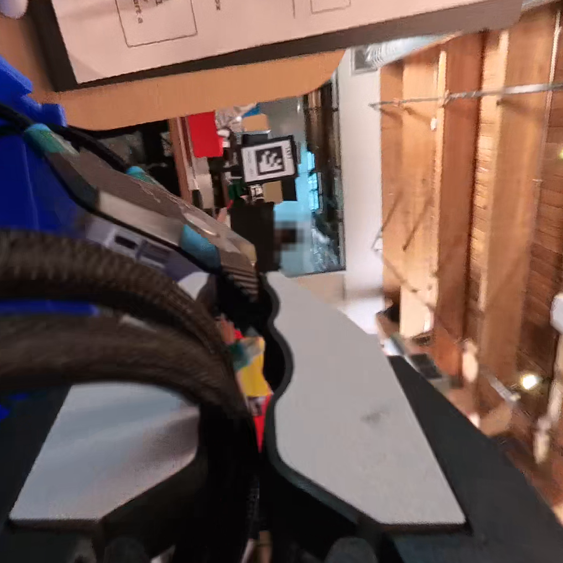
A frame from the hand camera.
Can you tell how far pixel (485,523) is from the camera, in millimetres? Estimated at 65mm.
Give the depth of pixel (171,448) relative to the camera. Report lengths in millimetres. Looks like 70mm.
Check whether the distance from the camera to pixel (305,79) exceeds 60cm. no
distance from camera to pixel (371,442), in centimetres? Looks like 7.6cm.
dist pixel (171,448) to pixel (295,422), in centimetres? My estimate is 2.2cm.
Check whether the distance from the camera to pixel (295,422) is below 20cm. yes
